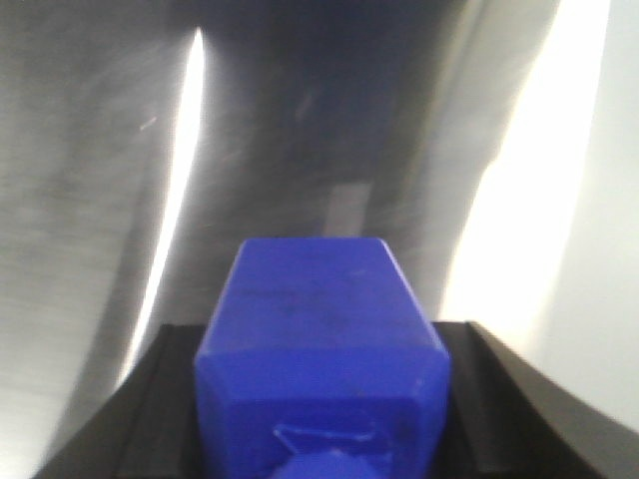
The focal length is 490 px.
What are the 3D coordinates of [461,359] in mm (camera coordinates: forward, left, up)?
(114, -34, -31)

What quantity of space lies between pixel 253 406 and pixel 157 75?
8.59 inches

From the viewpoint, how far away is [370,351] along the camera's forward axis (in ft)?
0.283

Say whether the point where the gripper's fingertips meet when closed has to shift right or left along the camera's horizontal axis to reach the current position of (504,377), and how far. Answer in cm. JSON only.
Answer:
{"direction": "right", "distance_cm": 3.7}

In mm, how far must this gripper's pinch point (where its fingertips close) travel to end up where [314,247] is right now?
32

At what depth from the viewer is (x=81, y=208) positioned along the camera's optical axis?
0.809 feet

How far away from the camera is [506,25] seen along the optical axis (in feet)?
0.890

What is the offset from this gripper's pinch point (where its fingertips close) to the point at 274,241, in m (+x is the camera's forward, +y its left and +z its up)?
(0.028, 0.012, 0.024)

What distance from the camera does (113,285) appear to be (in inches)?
9.52

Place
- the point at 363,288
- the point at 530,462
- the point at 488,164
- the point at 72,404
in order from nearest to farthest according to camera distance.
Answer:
1. the point at 530,462
2. the point at 363,288
3. the point at 72,404
4. the point at 488,164

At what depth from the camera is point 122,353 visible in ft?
0.777

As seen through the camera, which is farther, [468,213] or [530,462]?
[468,213]

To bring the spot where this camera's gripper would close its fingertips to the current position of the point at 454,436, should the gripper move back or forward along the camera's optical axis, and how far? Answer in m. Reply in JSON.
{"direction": "back", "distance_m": 0.025}

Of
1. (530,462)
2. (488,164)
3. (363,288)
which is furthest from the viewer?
(488,164)

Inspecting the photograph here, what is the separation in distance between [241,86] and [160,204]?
0.243 feet

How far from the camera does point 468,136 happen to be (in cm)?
26.1

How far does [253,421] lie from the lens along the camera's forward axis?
81 mm

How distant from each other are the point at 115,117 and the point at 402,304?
7.99 inches

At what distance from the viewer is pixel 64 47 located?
25.5cm

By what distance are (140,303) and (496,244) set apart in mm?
180

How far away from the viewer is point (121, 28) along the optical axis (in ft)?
0.848

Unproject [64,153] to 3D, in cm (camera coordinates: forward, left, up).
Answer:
(24.9, 12.4, 3.5)

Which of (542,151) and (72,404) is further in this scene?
(542,151)

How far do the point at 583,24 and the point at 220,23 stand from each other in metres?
0.197

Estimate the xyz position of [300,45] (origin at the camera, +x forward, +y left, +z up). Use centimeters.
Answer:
(26.4, 0.8, 9.5)

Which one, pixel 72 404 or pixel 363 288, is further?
pixel 72 404

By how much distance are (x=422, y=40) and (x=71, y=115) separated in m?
0.186
